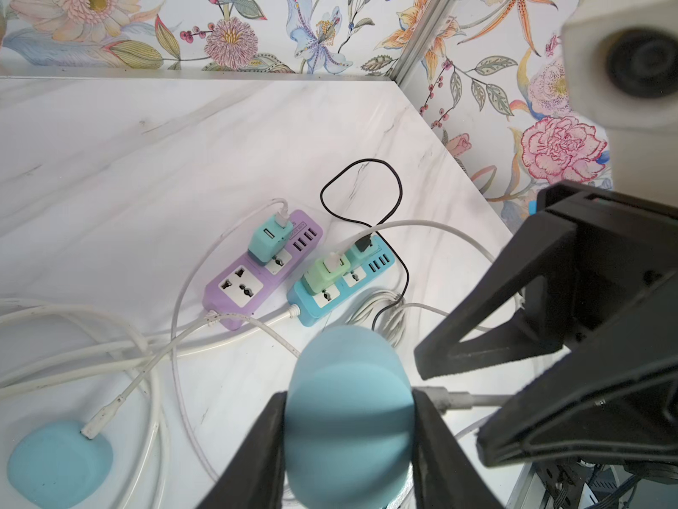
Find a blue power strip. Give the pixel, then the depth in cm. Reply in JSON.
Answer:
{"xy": [332, 300], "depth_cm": 34.3}

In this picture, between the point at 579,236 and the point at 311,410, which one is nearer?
the point at 311,410

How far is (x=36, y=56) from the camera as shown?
373mm

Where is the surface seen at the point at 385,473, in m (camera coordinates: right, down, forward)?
(0.013, 0.056, 0.079)

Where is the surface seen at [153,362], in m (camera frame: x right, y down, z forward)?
(-0.160, 0.087, 0.257)

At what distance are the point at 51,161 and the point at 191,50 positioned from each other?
0.883 feet

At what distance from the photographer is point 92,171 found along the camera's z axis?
1.084ft

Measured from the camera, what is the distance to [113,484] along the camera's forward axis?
23.0cm

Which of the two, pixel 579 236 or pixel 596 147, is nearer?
pixel 579 236

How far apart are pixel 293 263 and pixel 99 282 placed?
186 mm

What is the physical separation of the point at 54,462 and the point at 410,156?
2.056ft

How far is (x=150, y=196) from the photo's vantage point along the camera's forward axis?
0.343m

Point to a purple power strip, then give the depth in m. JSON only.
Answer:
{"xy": [239, 292], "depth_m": 0.303}

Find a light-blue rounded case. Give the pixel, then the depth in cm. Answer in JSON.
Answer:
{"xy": [348, 378], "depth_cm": 7.4}

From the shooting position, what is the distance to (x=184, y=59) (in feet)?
1.537

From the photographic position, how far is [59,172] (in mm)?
316

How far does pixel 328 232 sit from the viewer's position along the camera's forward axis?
423mm

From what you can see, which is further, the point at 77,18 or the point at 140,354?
the point at 77,18

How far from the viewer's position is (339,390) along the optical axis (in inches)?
2.92

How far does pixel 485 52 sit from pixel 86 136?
2.455 feet
